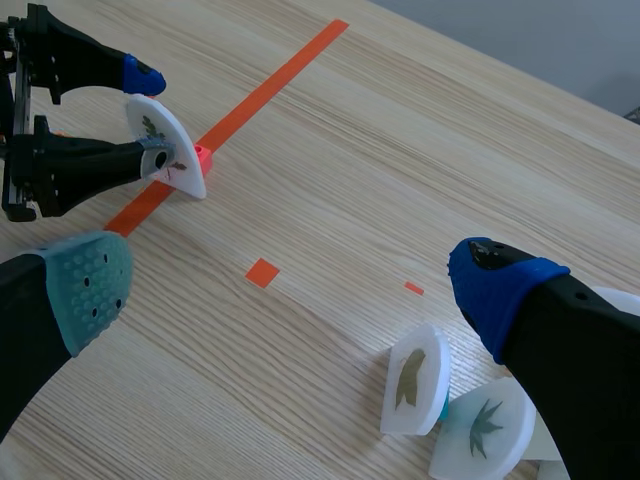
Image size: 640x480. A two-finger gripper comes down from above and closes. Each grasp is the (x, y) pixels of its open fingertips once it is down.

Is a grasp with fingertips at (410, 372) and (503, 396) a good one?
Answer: No

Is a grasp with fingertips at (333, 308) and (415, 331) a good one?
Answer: No

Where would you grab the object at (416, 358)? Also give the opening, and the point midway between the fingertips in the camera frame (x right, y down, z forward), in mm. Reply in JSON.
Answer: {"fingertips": [[386, 359], [459, 394]], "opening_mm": 46, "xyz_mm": [56, 81, 227]}

